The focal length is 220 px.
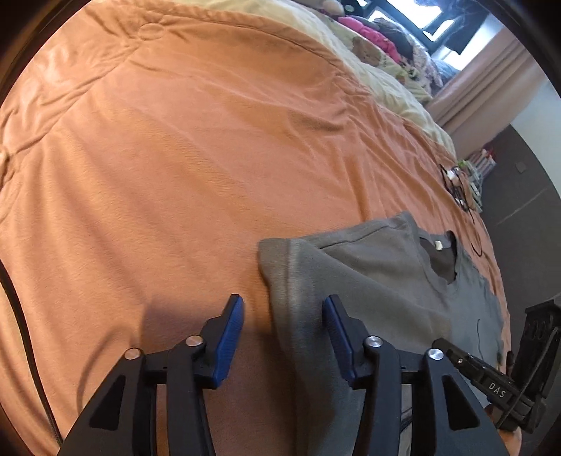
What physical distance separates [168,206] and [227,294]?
6.9 centimetres

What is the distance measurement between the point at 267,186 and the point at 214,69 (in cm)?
22.7

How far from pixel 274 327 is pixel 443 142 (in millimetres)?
820

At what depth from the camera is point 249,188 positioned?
0.16 meters

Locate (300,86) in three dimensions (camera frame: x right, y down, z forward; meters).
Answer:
(0.032, -0.265, 0.299)

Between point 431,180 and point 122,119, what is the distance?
531 mm

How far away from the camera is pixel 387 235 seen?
7.78 inches

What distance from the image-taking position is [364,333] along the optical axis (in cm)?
8.3

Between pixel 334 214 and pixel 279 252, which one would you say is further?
pixel 334 214

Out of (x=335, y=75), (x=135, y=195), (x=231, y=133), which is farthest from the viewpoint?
(x=335, y=75)

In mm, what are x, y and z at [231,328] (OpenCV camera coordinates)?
(-23, 39, 90)

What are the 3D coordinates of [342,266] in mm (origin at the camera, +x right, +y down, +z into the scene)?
(44, 17, 150)

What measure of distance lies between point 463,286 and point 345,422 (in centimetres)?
33.0

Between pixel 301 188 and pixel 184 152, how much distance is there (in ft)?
0.35

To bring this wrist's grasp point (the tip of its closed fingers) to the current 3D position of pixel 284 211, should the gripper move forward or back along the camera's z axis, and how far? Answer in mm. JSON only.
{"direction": "forward", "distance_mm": 37}

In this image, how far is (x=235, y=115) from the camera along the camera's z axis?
0.641 feet

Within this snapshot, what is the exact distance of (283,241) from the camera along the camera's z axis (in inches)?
5.33

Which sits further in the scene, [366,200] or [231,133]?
[366,200]

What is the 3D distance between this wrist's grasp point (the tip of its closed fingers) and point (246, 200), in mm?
75

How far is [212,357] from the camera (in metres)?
0.07

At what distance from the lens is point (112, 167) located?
11.5 cm

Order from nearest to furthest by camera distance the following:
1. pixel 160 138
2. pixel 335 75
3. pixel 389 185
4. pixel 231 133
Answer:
pixel 160 138 → pixel 231 133 → pixel 389 185 → pixel 335 75

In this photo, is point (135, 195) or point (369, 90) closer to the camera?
point (135, 195)

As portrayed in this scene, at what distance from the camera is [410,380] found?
0.06 metres

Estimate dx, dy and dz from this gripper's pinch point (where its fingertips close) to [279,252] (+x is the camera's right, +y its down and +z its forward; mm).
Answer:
(-1, -28, 2)

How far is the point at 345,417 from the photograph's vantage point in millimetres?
102

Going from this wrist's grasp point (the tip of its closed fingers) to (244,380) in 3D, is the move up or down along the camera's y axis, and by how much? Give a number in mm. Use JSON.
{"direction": "down", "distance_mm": 44}
